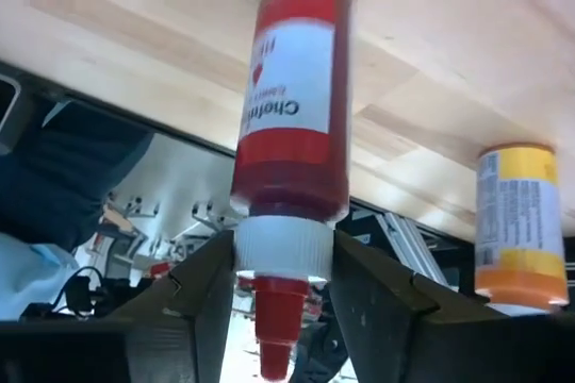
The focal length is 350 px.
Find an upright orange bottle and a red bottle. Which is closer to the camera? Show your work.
Upright orange bottle: pixel (518, 230), depth: about 16.2 cm
Red bottle: pixel (294, 138), depth: about 9.4 cm
Compare the depths: 9.4 < 16.2
Answer: red bottle
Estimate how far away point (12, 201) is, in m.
0.581
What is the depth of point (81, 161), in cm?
64.0
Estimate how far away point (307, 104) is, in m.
0.096
